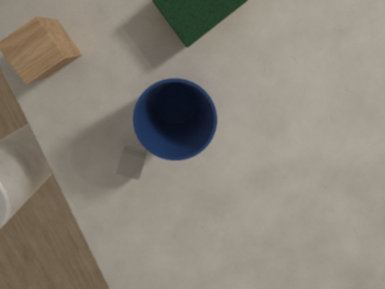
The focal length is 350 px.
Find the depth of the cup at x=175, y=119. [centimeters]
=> Depth: 40.8 cm.
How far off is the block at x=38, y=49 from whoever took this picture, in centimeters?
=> Somewhere near 32.9 cm.
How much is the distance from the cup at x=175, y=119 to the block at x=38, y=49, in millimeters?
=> 157 mm or so.
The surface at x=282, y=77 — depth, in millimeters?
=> 402 mm from the camera.
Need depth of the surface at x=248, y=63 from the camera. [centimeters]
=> 39.6 cm or so.
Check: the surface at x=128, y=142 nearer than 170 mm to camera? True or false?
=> False.
